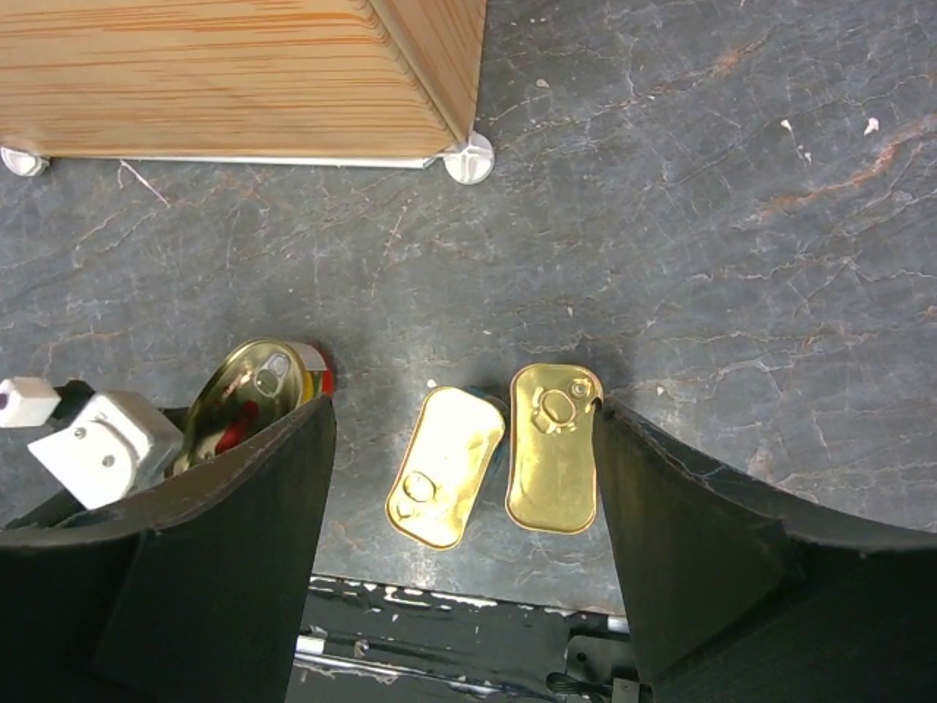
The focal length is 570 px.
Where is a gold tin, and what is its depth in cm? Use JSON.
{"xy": [551, 484], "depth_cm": 34.5}
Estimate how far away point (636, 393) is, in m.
0.381
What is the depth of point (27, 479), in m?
0.514
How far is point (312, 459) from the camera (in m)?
0.126
